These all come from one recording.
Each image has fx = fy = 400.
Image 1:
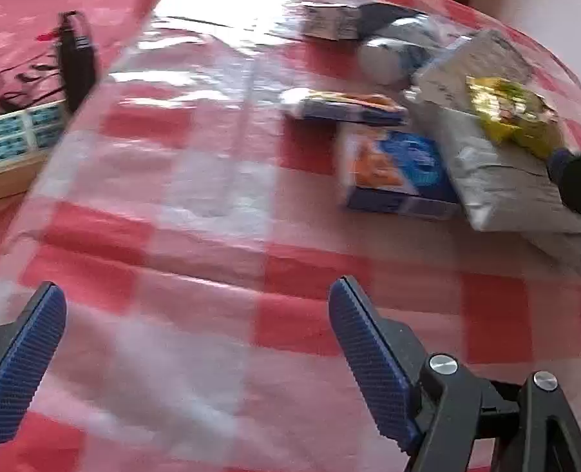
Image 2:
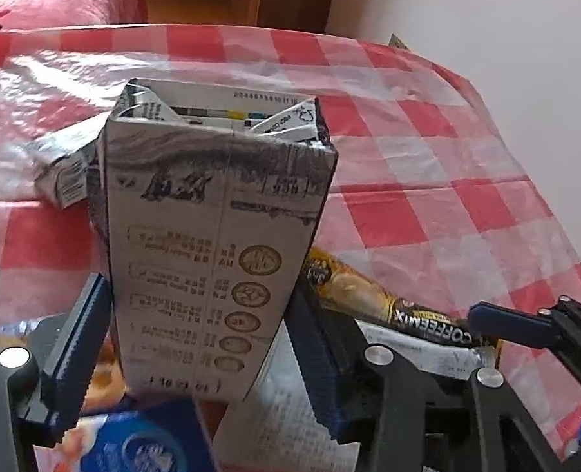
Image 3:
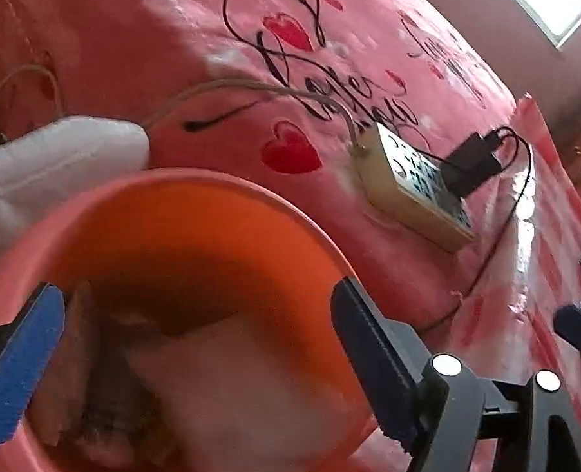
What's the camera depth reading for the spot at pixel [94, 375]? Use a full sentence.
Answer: In this image, the depth of the spot at pixel [94, 375] is roughly 25 cm.
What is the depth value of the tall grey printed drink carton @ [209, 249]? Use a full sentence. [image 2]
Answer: From the look of it, the tall grey printed drink carton @ [209, 249] is 10 cm from the camera.
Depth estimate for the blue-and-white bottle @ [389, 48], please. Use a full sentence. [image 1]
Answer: The estimated depth of the blue-and-white bottle @ [389, 48] from the camera is 28 cm.
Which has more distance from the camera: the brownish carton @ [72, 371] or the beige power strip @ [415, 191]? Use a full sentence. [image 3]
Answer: Of the beige power strip @ [415, 191] and the brownish carton @ [72, 371], the one with the larger depth is the beige power strip.
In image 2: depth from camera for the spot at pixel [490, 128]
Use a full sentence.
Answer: In camera coordinates, the spot at pixel [490, 128] has a depth of 41 cm.
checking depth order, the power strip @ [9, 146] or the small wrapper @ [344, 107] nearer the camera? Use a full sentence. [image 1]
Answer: Comparing how far the power strip @ [9, 146] and the small wrapper @ [344, 107] are from the camera, the nearer is the small wrapper.
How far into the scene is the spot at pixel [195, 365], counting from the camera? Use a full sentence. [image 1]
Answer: The camera is separated from the spot at pixel [195, 365] by 16 cm.
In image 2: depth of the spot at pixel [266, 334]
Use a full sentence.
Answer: Looking through the camera, the spot at pixel [266, 334] is about 13 cm away.
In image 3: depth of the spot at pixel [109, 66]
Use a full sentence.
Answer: The spot at pixel [109, 66] appears at a camera distance of 31 cm.
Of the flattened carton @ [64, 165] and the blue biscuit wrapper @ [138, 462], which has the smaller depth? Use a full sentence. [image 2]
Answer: Measured from the camera, the closer of the flattened carton @ [64, 165] and the blue biscuit wrapper @ [138, 462] is the blue biscuit wrapper.
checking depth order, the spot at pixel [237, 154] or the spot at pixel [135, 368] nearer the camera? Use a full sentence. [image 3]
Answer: Of the spot at pixel [237, 154] and the spot at pixel [135, 368], nearest the camera position is the spot at pixel [135, 368].
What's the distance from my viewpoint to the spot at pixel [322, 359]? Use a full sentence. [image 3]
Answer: Relative to the camera, the spot at pixel [322, 359] sits at a depth of 26 cm.
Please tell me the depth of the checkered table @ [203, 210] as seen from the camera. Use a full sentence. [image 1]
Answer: The camera is separated from the checkered table @ [203, 210] by 20 cm.
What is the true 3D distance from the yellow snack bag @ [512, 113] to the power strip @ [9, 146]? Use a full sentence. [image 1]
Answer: The 3D distance between the yellow snack bag @ [512, 113] and the power strip @ [9, 146] comes to 39 cm.
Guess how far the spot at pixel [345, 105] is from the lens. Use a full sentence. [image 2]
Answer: The z-distance from the camera to the spot at pixel [345, 105] is 36 cm.
